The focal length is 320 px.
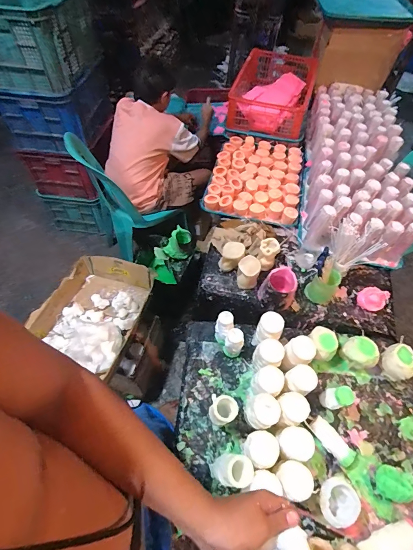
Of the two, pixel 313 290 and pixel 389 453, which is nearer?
pixel 389 453

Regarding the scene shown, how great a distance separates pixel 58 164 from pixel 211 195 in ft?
2.758

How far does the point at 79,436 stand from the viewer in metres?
0.396

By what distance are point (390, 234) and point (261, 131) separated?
0.685 metres

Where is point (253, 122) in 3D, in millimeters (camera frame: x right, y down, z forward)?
(194, -630, 1250)

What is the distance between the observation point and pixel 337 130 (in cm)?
117.2

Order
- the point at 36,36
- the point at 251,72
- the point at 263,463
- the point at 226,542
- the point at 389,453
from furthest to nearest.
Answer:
the point at 251,72
the point at 36,36
the point at 389,453
the point at 263,463
the point at 226,542

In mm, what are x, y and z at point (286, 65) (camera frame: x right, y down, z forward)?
(377, -997, 1422)

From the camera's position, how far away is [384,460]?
72.5 centimetres

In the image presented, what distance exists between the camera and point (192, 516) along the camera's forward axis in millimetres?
391

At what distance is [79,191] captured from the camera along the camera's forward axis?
1.589m

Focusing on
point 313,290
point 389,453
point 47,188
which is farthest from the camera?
point 47,188

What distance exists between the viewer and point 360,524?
2.176 feet

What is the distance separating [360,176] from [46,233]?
1636mm

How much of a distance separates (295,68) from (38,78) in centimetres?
113.1

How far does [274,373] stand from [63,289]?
872 mm

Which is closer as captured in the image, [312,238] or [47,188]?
[312,238]

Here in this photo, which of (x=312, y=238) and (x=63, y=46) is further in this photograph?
(x=63, y=46)

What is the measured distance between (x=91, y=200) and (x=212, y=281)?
3.292 feet

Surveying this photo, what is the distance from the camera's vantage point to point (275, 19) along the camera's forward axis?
2.094 meters

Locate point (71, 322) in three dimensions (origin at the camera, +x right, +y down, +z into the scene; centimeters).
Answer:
(-48.6, 16.5, 116.3)

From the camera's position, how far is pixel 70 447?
39.4 cm

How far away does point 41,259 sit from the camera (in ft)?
6.013
